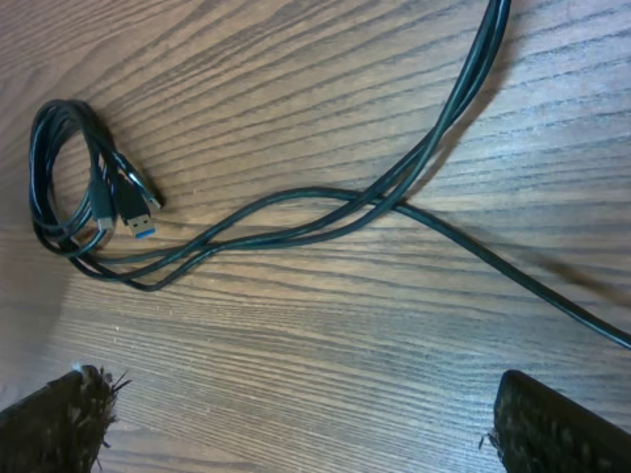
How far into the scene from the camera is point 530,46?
0.541ft

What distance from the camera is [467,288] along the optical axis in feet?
0.626

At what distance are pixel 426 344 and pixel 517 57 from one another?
0.130 m

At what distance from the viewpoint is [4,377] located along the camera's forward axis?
1.406ft

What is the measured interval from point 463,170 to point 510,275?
48mm

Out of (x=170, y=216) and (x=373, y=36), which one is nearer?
(x=373, y=36)

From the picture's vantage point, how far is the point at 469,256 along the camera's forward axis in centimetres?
18.8

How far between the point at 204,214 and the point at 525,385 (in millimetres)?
211

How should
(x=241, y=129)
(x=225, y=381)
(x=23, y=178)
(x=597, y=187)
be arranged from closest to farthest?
(x=597, y=187), (x=241, y=129), (x=225, y=381), (x=23, y=178)

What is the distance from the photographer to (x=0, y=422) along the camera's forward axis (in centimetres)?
6.6

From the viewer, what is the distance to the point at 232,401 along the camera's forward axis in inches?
10.76

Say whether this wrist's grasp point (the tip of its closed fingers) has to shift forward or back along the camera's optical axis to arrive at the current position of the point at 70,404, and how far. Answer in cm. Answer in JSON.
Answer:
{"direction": "back", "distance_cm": 1.9}

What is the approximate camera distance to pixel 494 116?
0.572 feet

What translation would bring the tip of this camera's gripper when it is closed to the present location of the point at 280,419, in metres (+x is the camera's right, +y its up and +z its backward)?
(-0.019, -0.076, -0.161)

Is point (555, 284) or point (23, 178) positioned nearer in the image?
point (555, 284)

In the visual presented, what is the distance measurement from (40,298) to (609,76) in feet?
1.399

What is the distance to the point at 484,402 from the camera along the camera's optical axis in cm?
19.5

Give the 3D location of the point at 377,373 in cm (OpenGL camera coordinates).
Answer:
(3.2, -7.0, -21.9)

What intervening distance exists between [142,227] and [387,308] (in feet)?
0.536

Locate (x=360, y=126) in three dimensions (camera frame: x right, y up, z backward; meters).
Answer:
(0.021, 0.052, -0.203)

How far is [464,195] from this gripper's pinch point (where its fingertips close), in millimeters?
124

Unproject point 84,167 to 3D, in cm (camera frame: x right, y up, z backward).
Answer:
(-17.1, 5.1, -31.1)

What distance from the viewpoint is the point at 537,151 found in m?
0.169

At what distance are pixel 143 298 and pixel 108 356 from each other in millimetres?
73

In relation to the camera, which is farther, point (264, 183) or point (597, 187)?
point (264, 183)

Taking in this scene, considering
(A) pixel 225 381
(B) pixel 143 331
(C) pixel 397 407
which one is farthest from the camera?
(B) pixel 143 331

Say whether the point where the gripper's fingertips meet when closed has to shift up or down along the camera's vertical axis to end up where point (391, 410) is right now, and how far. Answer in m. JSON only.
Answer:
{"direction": "down", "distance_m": 0.055}
